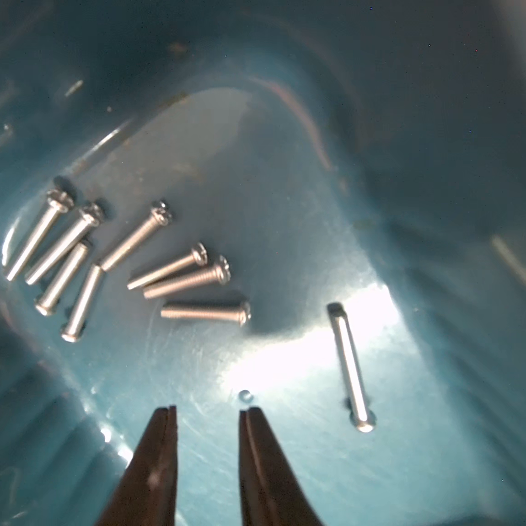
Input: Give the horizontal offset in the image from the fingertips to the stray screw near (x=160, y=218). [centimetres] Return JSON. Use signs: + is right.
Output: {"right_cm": -2.2}
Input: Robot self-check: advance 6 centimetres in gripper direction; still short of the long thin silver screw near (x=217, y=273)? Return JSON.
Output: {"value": false}
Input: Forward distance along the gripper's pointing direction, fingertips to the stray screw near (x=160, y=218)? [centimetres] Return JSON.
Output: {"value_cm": 4.2}
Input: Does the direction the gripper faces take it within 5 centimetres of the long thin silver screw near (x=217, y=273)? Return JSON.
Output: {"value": true}
